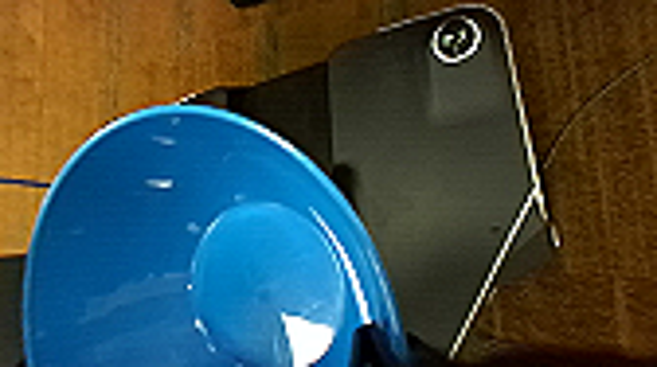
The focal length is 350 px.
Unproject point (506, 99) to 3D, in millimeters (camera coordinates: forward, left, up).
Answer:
(402, -203, 96)

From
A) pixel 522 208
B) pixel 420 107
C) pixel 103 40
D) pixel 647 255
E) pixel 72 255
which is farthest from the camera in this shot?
pixel 103 40

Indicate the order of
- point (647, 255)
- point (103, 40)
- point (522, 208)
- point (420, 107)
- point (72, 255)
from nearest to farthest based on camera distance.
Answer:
point (72, 255) → point (522, 208) → point (420, 107) → point (647, 255) → point (103, 40)

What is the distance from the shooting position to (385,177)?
0.45 metres

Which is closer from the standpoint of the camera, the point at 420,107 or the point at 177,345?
the point at 177,345

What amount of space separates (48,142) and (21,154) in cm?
18.1

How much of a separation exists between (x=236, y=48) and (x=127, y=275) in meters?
0.91

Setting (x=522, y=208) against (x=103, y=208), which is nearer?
(x=103, y=208)

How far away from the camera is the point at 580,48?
64.1 centimetres

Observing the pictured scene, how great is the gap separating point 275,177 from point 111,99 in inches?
49.69

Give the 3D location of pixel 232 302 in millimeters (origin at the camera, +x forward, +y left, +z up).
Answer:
(182, 49, -62)

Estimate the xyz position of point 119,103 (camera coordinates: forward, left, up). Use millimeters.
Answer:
(1152, 680, 262)

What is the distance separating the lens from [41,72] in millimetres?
1363

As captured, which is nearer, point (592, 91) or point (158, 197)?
point (158, 197)

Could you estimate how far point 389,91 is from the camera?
462mm

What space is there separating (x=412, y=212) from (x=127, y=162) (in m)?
0.34

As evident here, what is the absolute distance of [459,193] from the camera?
40.6cm

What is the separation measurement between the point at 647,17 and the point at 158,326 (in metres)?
0.84

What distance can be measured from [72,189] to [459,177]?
367mm

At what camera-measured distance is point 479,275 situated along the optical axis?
0.38 meters

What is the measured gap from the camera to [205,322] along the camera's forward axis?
188 mm

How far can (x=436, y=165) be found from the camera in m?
0.42

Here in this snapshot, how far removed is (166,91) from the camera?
106.5cm
